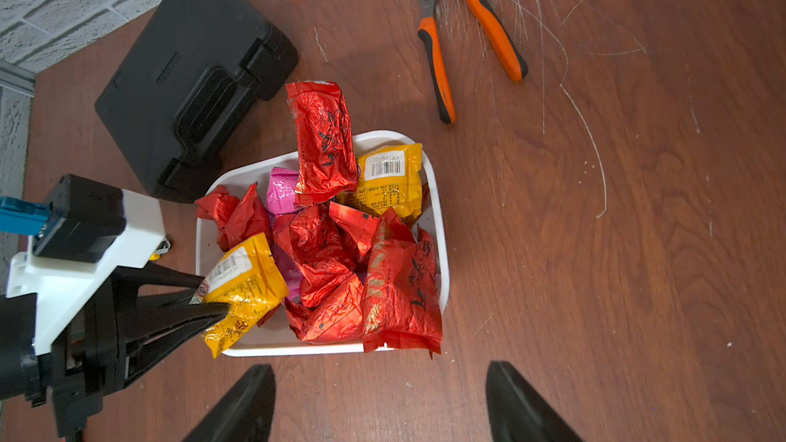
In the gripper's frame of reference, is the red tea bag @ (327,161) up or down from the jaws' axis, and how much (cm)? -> 0.3 centimeters up
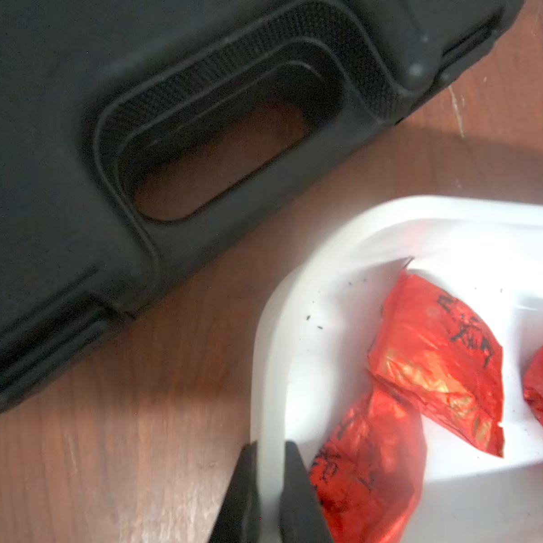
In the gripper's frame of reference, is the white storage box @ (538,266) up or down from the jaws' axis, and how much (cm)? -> 1.4 centimeters up
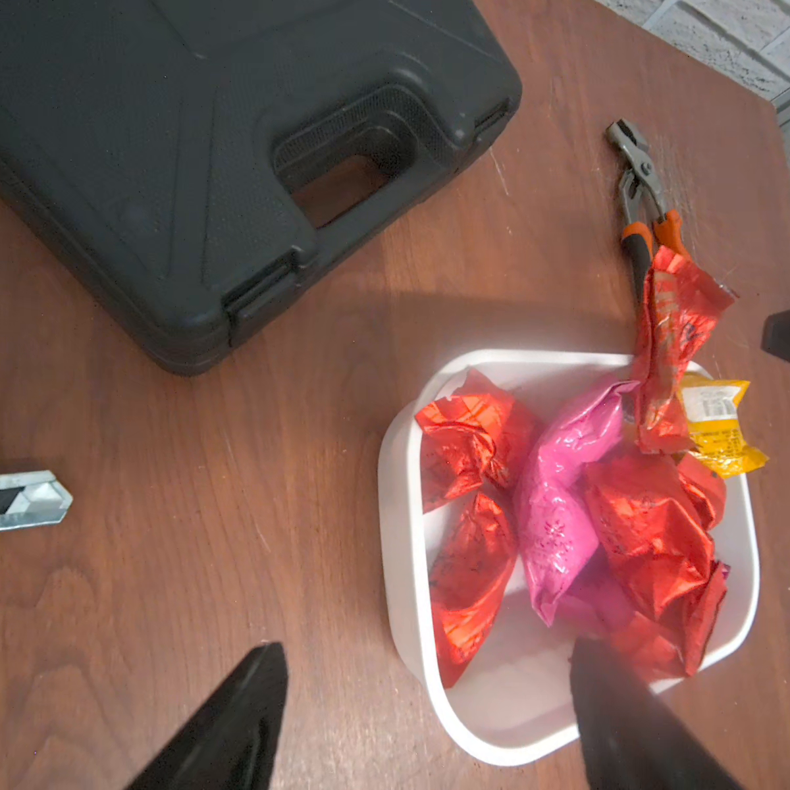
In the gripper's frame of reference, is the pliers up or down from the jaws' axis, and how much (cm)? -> 7.4 centimeters up
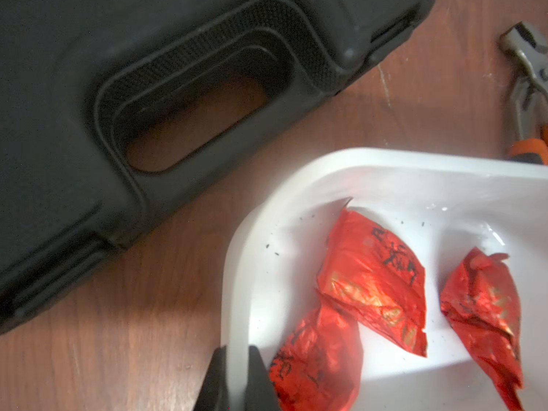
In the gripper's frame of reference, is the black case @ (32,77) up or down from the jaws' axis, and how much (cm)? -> 8.9 centimeters up
